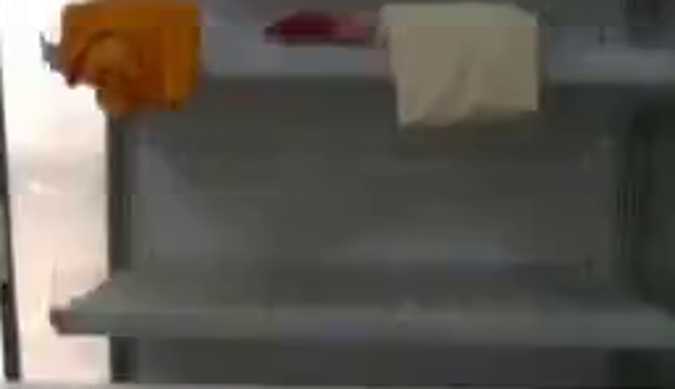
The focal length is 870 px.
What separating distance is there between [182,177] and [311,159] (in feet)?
0.764

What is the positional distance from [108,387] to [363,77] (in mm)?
659

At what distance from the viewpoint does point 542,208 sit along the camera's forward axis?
1540 mm

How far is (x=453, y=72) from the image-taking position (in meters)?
1.174

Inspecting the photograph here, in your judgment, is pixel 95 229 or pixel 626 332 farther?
pixel 95 229

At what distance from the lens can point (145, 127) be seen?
158.4 cm

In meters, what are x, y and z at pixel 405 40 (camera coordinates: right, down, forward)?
(0.091, -0.198, 1.177)

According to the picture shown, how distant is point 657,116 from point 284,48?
600 millimetres

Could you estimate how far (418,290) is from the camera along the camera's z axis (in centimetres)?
135.1

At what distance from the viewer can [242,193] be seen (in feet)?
5.172

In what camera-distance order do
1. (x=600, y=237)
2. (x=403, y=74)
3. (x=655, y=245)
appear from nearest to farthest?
(x=403, y=74) → (x=655, y=245) → (x=600, y=237)

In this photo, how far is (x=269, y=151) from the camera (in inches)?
61.73

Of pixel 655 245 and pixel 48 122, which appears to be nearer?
pixel 655 245

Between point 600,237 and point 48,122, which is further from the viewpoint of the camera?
point 48,122

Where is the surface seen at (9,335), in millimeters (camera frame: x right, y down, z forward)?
(-427, 183, 1135)

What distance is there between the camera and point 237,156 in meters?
1.573

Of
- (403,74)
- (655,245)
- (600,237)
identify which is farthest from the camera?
(600,237)

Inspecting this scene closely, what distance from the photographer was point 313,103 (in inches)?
61.18

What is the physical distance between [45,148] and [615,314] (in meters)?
1.185

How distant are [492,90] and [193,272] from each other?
1.950 feet

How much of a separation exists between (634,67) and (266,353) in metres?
0.793

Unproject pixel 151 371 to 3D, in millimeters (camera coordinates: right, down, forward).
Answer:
(-343, 326, 1589)

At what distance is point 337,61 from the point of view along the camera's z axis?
1.214 metres
